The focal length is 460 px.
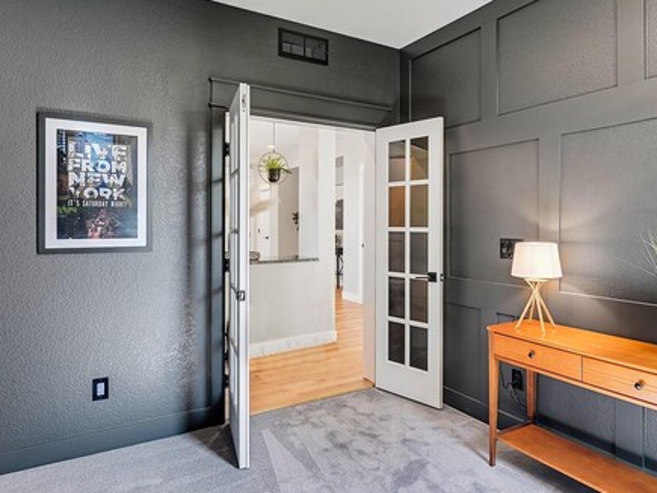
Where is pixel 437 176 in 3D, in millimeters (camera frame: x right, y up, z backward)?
(762, 494, -3127)

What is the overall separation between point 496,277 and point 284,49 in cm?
210

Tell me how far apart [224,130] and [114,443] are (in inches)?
77.1

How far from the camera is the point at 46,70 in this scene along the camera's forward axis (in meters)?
2.49

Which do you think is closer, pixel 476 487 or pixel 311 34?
pixel 476 487

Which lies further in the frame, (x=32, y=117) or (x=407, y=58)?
(x=407, y=58)

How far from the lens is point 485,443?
105 inches

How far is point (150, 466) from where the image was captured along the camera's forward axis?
99.8 inches

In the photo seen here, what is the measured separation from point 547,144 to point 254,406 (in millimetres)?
2572

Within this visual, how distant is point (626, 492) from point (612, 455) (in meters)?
0.38

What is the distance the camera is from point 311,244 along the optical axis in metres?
5.49

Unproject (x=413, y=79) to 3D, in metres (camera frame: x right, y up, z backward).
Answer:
(0.67, 1.32, -3.51)

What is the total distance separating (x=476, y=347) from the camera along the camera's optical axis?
10.00ft

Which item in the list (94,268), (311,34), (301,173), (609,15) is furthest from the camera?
(301,173)

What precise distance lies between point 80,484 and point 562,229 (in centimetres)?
281

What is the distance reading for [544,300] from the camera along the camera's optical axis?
8.43 feet

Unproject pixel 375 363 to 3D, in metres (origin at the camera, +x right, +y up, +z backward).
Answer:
(0.38, -0.92, -3.65)

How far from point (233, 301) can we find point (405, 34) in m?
2.28

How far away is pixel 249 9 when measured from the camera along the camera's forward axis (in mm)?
2968

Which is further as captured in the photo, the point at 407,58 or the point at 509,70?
the point at 407,58

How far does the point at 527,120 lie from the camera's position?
2.61 m

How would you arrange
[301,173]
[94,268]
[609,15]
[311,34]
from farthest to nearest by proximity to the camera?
[301,173], [311,34], [94,268], [609,15]

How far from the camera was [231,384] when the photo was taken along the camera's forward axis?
2730 millimetres
